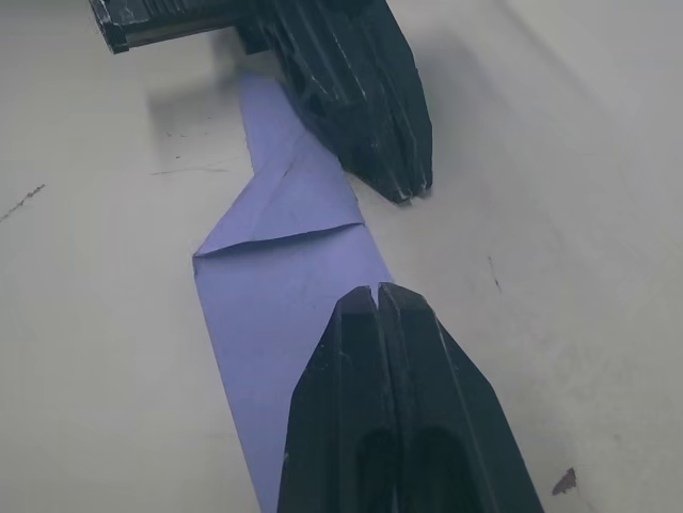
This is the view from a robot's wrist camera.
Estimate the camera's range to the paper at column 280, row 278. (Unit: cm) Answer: 10.6 cm from the camera.
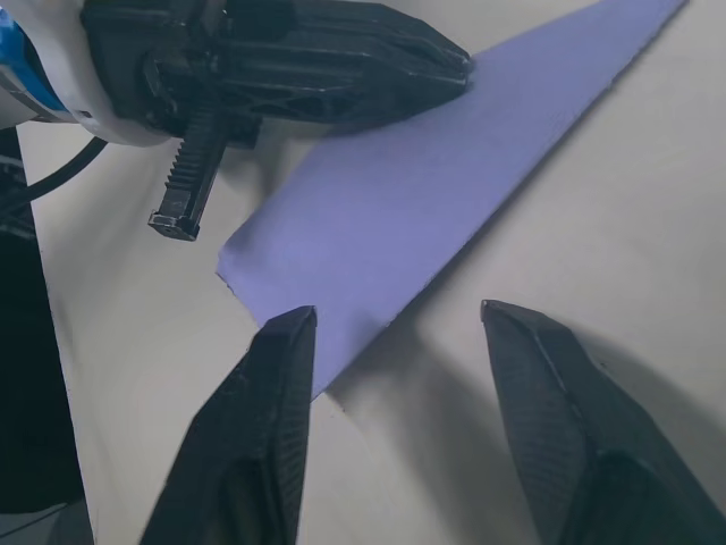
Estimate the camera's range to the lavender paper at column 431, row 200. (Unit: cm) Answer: 12.2 cm from the camera.
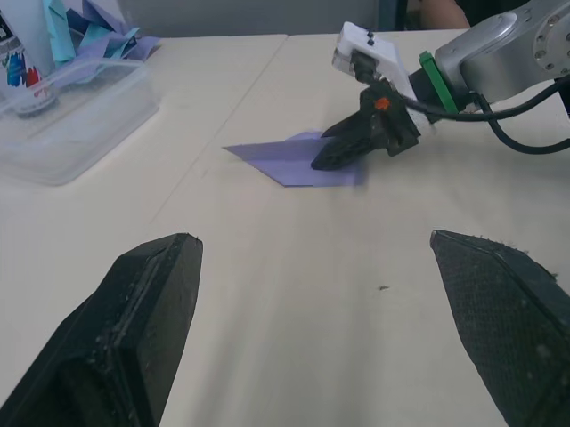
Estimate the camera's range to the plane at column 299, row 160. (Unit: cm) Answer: 36.9 cm from the camera.
